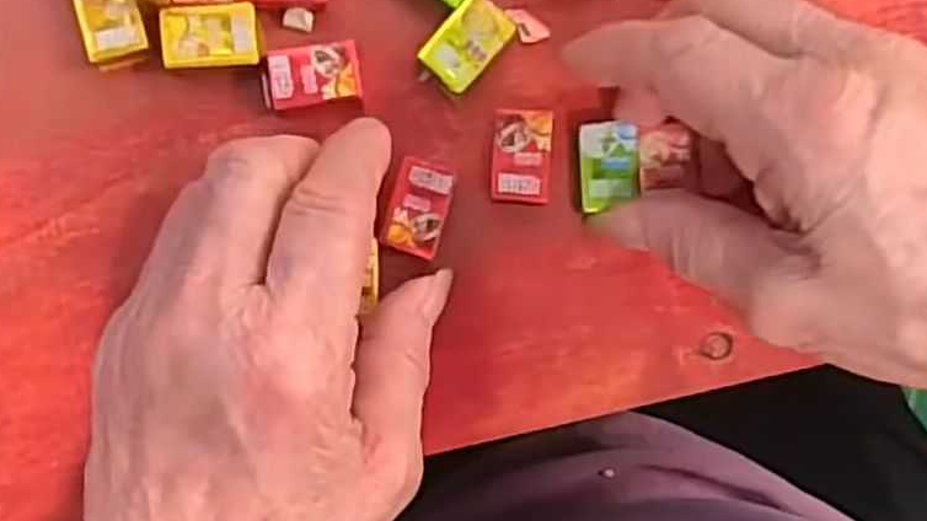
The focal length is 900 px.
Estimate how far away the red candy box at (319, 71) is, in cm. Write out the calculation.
Opposite edges: (264, 84), (360, 70)
Physical size ≈ 2.7 cm
Size in pixels = √((360 - 264)² + (84 - 70)²) = 97 px
Distance from the camera = focal length × physical size / size in pixels = 900 × 2.7 / 97 = 25.1 cm
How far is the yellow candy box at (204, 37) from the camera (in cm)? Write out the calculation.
Opposite edges: (159, 38), (259, 32)
Physical size ≈ 2.8 cm
Size in pixels = √((259 - 159)² + (38 - 32)²) = 100 px
Distance from the camera = focal length × physical size / size in pixels = 900 × 2.8 / 100 = 25.2 cm
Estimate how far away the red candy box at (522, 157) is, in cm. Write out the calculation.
Opposite edges: (524, 109), (518, 204)
Physical size ≈ 2.7 cm
Size in pixels = √((524 - 518)² + (204 - 109)²) = 95 px
Distance from the camera = focal length × physical size / size in pixels = 900 × 2.7 / 95 = 25.6 cm
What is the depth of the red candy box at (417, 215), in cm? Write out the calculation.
Opposite edges: (431, 162), (404, 254)
Physical size ≈ 2.7 cm
Size in pixels = √((431 - 404)² + (254 - 162)²) = 96 px
Distance from the camera = focal length × physical size / size in pixels = 900 × 2.7 / 96 = 25.3 cm
